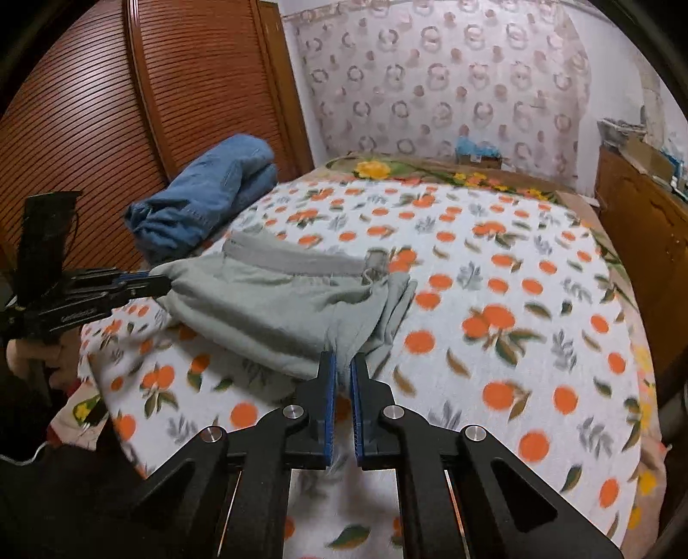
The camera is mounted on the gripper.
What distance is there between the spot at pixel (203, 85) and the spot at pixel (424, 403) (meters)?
1.254
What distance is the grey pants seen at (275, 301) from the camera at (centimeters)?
18.4
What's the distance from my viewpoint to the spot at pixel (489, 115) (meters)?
1.376
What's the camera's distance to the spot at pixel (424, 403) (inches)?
6.0
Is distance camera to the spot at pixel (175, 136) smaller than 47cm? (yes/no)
No
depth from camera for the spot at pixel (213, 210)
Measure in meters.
0.347
